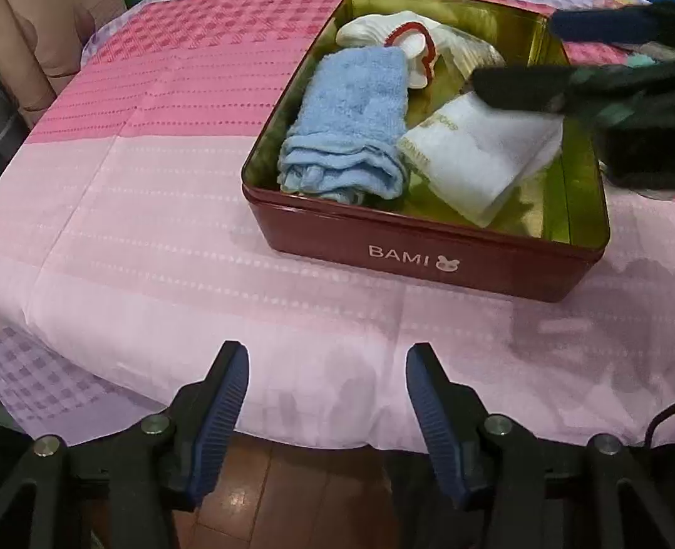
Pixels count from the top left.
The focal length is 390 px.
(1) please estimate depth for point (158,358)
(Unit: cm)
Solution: 18.6 centimetres
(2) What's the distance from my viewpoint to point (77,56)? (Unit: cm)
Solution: 44.8 centimetres
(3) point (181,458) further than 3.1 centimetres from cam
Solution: Yep
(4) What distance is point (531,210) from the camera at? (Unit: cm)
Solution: 20.4 centimetres
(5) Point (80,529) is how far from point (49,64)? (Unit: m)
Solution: 0.655 metres
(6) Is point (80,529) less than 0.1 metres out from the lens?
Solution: Yep
